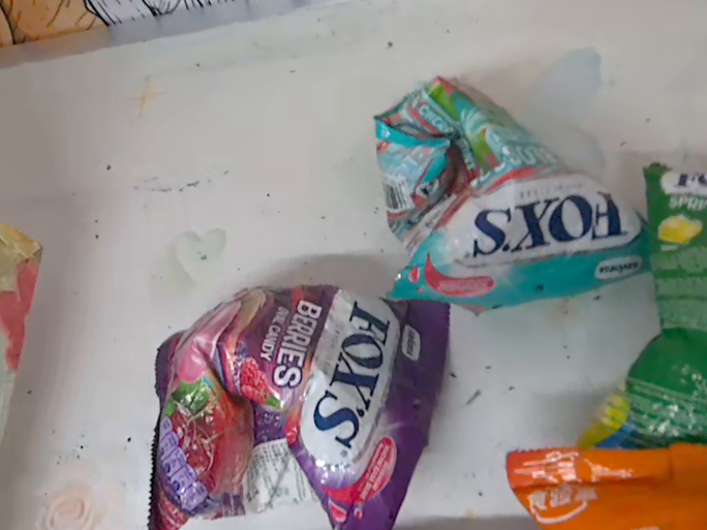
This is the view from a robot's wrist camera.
> After spinning the image half a turn, is the teal packet at column 513, row 231 on the right-hand side?
a. no
b. yes
a
> Suppose the left side of the image were blacked out. Would the teal packet at column 513, row 231 be hidden?
a. no
b. yes
a
